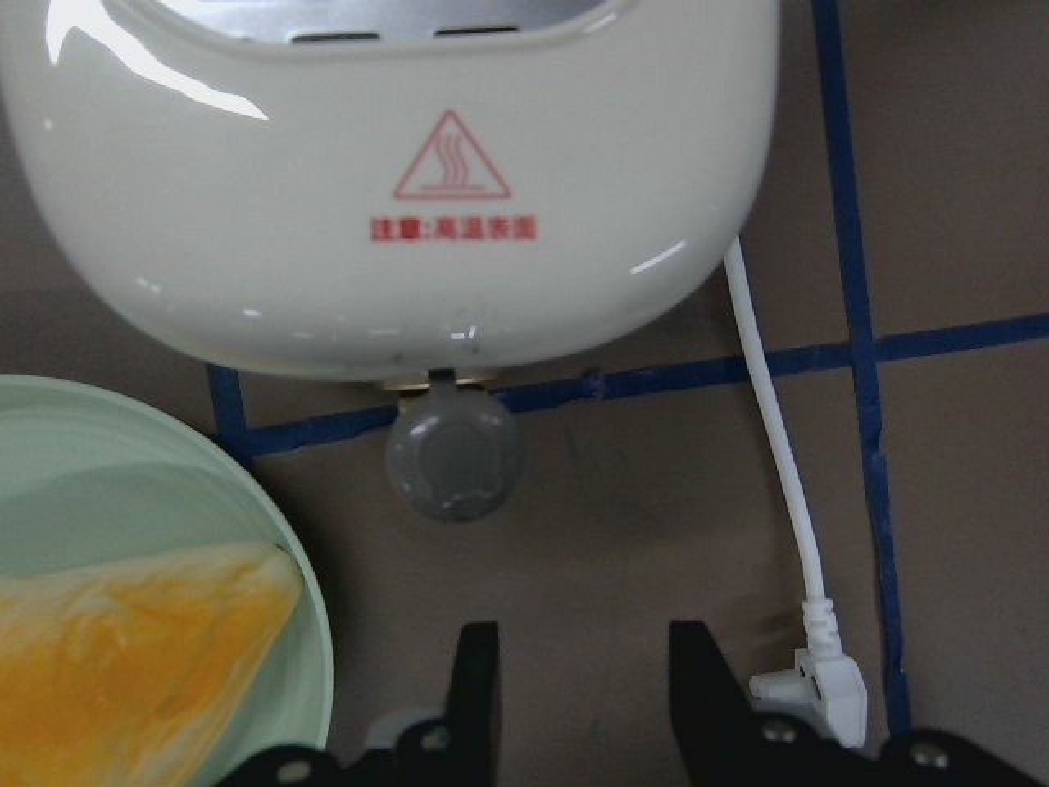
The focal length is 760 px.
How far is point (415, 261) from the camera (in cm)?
11.7
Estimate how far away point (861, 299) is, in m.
0.29
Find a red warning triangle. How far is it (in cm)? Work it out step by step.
Position in the image: (453, 168)
Edges: (453, 112), (453, 199)
Size in the image = 199 − 112 = 87 px
True size ≈ 1.4 cm
Depth = focal length × true size / size in the image = 760 × 1.4 / 87 = 12.2 cm
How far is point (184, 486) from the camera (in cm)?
25.9
